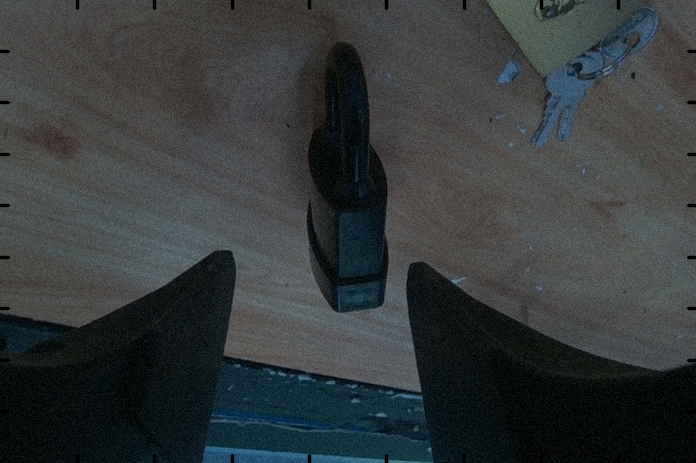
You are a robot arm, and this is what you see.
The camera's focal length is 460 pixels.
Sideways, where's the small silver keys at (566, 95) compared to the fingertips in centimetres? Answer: From here, 9.8 cm to the right.
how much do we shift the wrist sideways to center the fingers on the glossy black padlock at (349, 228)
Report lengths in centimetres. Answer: 1.0 cm to the right or so.
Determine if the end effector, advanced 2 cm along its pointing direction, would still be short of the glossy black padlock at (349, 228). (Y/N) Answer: N
